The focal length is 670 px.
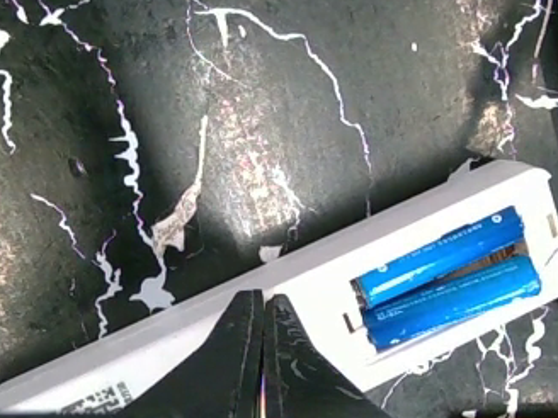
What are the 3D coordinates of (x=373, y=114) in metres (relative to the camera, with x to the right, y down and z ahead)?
(0.024, -0.024, 0.169)

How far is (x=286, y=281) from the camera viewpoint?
15.4cm

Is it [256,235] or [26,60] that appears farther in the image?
[256,235]

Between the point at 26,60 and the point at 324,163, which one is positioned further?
the point at 324,163

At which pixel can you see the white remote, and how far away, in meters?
(148,355), 0.150 meters

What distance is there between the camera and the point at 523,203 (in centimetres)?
16.2

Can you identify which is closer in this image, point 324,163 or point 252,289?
point 252,289

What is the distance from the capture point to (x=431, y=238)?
0.16 m

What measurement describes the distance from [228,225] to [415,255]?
0.05 meters

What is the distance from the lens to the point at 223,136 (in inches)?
6.35

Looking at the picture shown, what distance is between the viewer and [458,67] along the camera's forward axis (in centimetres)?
17.2

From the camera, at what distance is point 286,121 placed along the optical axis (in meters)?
0.16

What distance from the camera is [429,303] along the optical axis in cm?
16.1

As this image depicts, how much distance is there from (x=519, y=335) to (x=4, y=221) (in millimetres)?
147

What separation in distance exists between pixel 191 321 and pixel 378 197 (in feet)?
0.19

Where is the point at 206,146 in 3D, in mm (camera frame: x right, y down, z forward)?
(-18, -15, 161)

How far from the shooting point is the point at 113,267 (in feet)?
0.53

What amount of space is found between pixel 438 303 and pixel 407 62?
0.199 ft
